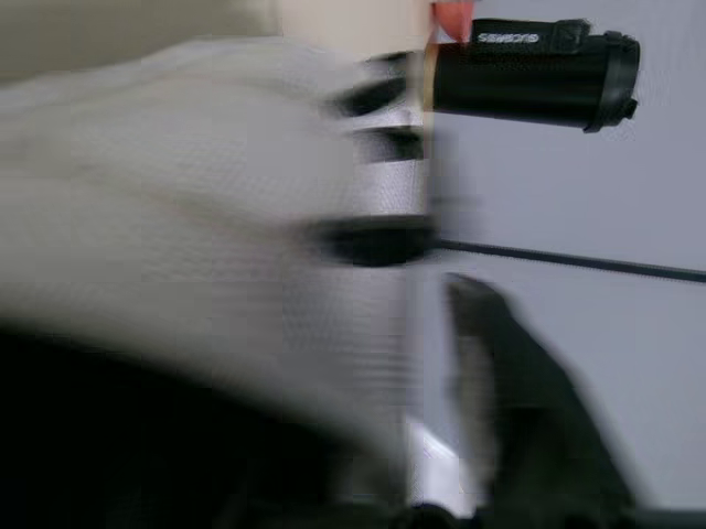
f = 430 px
Depth of the spot at pixel [125, 234] from the viewer? No need to be exact.
Around 69 mm.
What's the distance to the spot at pixel [355, 396] from the camera position? No need to be exact.
About 69 mm from the camera.
How far away from the viewer does the spot at pixel [308, 398] sit? No need to be exact.
It's 65 mm away.
What is the depth value of the spot at pixel [224, 376]? No need to be exact.
Depth: 63 mm.
How far apart, point to point, are the spot at pixel [224, 376] and the spot at pixel [308, 398]? No need to be exact.
That's roughly 13 mm.
From where this photo was taken, how far away is the spot at pixel [140, 233]? No need to be exact.
It's roughly 70 mm from the lens.
How far is the spot at pixel [225, 300] from where the picture was taken? No need to be exact.
It's roughly 70 mm from the lens.
distance from camera to the spot at pixel [510, 390]? No need to be exact.
Depth: 66 mm.
